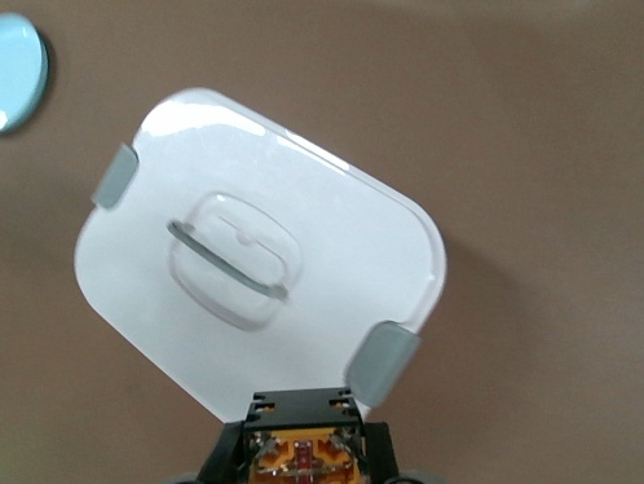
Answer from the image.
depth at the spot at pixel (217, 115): 18.2 in.
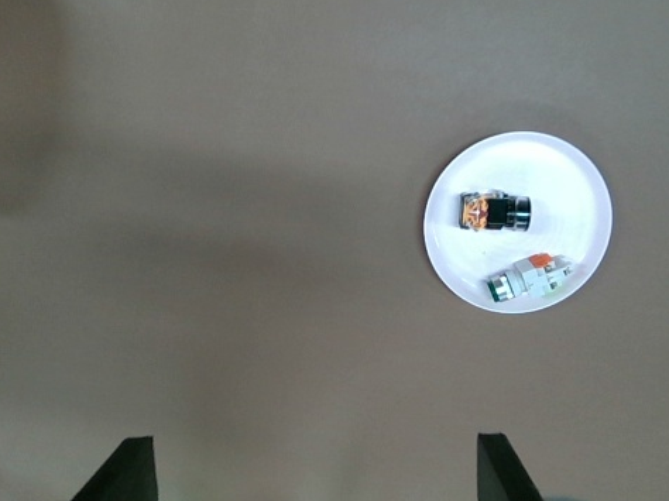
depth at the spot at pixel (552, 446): 24.2 in.
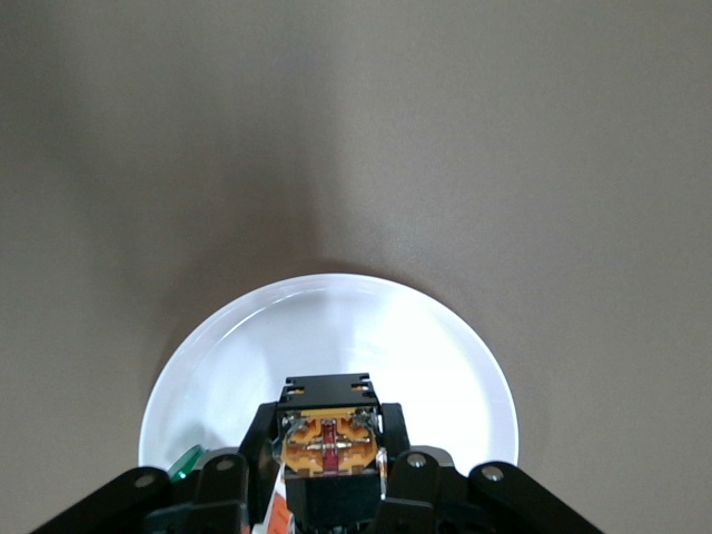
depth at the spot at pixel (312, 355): 8.5 in.
